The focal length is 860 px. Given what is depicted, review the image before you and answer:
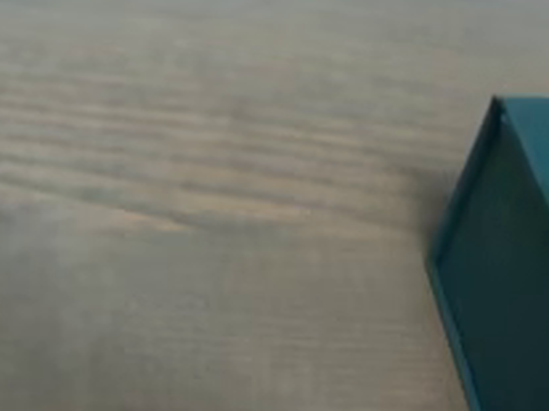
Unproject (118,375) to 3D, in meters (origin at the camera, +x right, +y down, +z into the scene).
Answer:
(-0.049, 0.053, 0.272)

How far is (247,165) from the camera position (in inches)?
13.83

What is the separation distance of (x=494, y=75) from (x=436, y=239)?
14.4 centimetres

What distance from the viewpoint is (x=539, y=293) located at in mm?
243

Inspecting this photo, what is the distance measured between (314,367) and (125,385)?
6.1 centimetres

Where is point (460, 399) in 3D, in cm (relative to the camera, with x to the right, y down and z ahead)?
(6.2, 6.4, 28.6)

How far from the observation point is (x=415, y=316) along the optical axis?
30.8 cm

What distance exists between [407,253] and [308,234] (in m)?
0.04

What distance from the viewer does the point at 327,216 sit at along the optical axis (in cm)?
33.7

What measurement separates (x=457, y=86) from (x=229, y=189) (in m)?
0.14

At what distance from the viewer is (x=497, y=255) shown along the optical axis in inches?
10.67

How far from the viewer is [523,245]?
0.25 meters

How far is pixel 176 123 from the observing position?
0.36 metres

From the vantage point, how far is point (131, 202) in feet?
1.07

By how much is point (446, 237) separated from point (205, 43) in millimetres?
163

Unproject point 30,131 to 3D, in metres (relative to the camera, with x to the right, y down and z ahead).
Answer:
(-0.097, -0.030, 0.345)

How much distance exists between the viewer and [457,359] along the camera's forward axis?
295 mm

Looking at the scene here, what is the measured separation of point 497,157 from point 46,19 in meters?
0.23
